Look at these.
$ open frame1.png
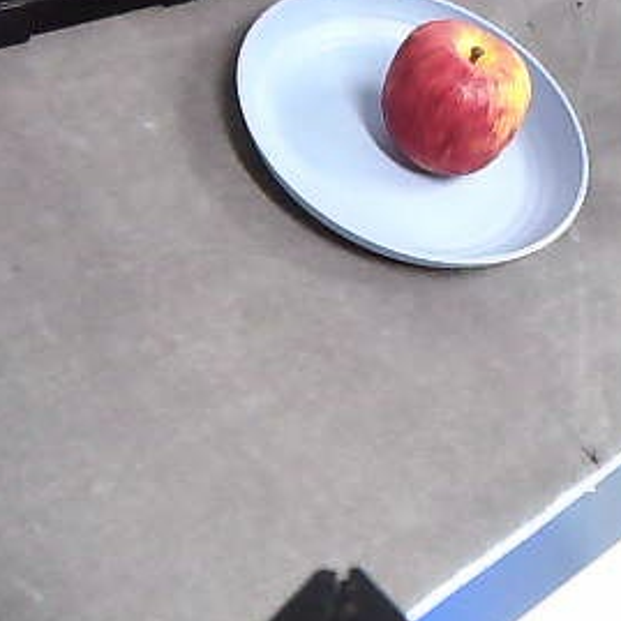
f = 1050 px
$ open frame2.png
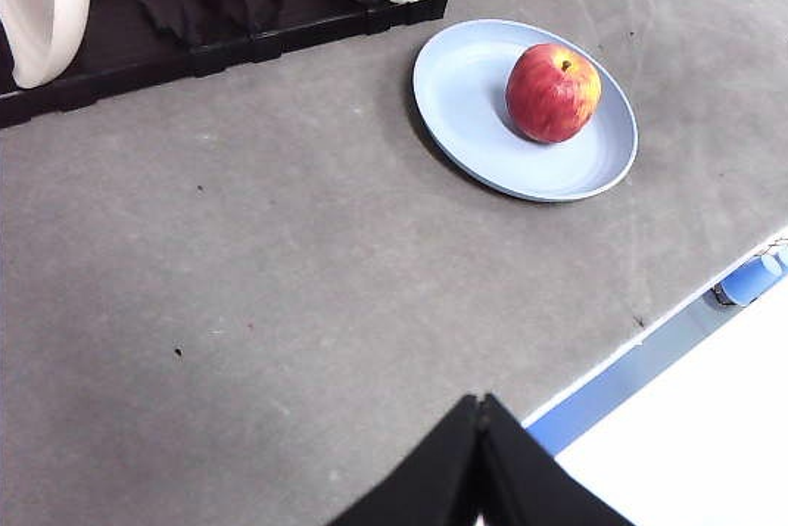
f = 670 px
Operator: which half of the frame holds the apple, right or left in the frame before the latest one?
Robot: right
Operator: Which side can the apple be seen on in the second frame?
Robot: right
